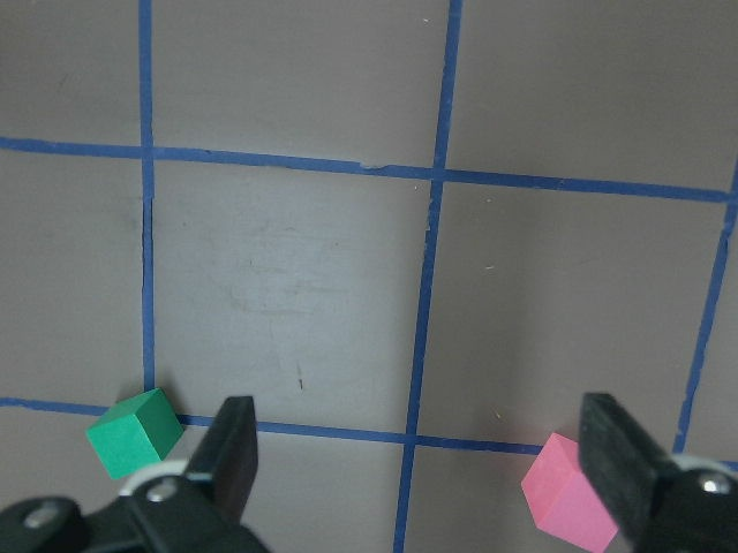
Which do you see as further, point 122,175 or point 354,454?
point 354,454

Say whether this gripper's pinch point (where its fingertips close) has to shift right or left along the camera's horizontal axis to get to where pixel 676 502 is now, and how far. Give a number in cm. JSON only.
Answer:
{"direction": "right", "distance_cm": 4.0}

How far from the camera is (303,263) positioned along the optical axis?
0.449 m

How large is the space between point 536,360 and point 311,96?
28.6 cm

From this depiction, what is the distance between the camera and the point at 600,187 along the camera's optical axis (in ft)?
1.403

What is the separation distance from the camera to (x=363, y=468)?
1.600 feet

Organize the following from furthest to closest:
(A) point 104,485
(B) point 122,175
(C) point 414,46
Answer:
1. (A) point 104,485
2. (B) point 122,175
3. (C) point 414,46

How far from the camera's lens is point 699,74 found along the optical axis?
408 mm

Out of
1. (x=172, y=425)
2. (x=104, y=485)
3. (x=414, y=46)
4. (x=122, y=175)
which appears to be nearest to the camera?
(x=414, y=46)

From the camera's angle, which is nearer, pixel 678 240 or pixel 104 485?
pixel 678 240

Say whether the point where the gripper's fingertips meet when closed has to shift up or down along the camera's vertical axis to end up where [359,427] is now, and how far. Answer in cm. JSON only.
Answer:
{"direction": "down", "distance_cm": 9.8}

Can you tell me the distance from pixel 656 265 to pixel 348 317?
25.7 centimetres

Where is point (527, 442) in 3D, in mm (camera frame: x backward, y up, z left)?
(-477, -149, -132)

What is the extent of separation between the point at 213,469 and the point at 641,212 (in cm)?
41.3

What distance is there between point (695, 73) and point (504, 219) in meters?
0.179

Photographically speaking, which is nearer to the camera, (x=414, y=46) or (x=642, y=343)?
(x=414, y=46)

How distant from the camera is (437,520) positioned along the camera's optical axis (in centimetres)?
49.7

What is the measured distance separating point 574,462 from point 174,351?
34.5 cm

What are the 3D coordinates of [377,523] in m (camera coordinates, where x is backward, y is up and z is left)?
(-0.500, -0.231, 0.001)

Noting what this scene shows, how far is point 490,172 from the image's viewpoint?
1.404 ft

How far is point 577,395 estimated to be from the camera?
0.466 metres

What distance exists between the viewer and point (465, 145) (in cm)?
42.4

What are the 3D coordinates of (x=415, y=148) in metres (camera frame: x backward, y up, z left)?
(-0.426, 0.100, -0.029)

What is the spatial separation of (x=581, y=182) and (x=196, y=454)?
0.388m

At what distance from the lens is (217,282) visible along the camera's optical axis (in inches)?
17.92

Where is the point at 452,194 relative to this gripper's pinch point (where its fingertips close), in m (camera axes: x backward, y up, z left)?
(-0.273, 0.103, -0.048)

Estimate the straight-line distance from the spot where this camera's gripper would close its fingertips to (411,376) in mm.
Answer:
312
